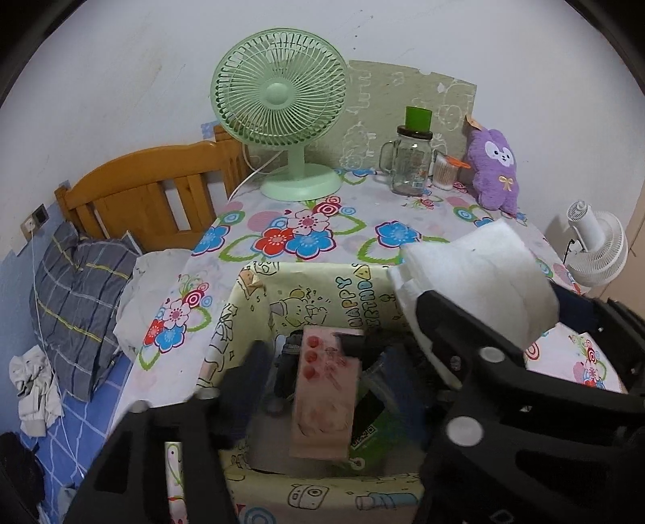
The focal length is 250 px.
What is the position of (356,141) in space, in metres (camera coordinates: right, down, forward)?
(0.078, -0.342, 0.532)

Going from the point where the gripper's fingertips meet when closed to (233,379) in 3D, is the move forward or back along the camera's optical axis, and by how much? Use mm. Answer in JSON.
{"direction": "back", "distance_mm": 47}

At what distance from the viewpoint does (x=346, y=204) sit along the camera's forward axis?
1.459 ft

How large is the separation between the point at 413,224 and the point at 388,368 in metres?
0.308

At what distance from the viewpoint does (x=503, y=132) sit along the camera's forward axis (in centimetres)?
44.1

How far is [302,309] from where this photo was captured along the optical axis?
206 millimetres

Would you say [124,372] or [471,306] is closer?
[471,306]

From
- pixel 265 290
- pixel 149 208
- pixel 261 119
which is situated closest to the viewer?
pixel 265 290

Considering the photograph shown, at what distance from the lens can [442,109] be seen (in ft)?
1.448

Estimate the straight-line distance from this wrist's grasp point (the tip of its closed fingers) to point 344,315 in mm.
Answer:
76

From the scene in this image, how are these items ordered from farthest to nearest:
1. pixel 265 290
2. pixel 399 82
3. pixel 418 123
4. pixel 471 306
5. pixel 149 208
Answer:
pixel 149 208 > pixel 399 82 > pixel 418 123 > pixel 265 290 > pixel 471 306

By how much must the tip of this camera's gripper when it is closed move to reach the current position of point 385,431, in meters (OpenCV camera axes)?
(0.043, 0.071, 0.018)

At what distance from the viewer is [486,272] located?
9.5 centimetres

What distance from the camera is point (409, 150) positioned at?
0.410 meters

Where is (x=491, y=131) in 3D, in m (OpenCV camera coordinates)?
(0.422, -0.381, 0.435)

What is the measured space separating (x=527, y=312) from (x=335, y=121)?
38.8cm

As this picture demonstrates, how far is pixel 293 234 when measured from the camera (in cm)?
37.9

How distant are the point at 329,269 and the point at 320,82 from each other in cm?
29.5

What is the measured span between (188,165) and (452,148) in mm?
698

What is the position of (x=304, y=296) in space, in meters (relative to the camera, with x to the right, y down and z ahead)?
(-0.016, 0.012, 0.196)

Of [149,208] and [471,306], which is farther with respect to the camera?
[149,208]

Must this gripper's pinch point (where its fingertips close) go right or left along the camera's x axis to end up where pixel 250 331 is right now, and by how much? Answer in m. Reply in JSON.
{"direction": "left", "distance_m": 0.054}

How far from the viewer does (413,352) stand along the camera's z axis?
0.564ft

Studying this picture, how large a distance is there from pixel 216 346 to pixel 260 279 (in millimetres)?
68

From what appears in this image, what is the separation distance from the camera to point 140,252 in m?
0.695

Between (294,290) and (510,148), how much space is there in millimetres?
644

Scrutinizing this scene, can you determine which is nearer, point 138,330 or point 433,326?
point 433,326
